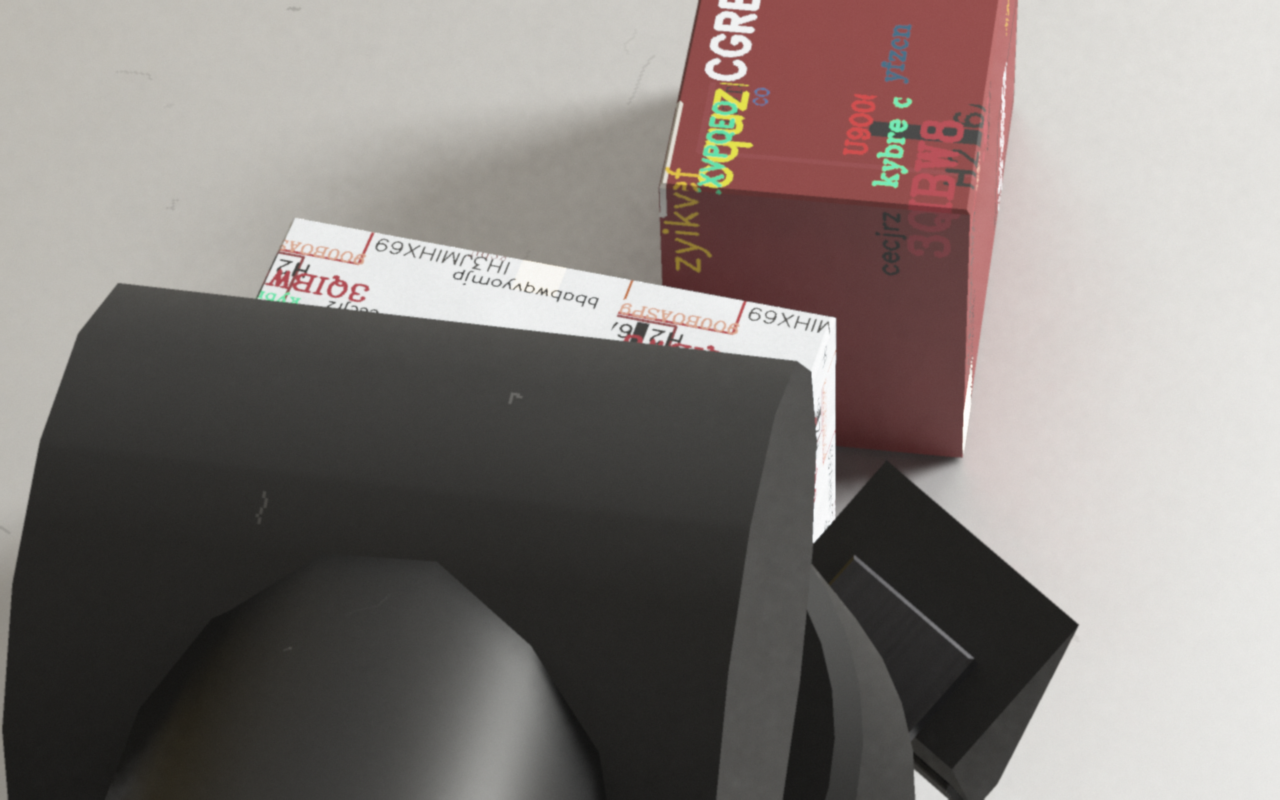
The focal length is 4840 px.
**Question:** What's the straight distance from the surface at (x=860, y=47) over to the box near (x=850, y=189)?
**Answer:** 0.044 m

**Question:** What's the straight distance from the surface at (x=791, y=80) over to the surface at (x=626, y=375)?
**Answer:** 0.541 m

**Question:** What's the straight distance from the surface at (x=610, y=617) over to the surface at (x=767, y=554)?
**Answer:** 0.025 m

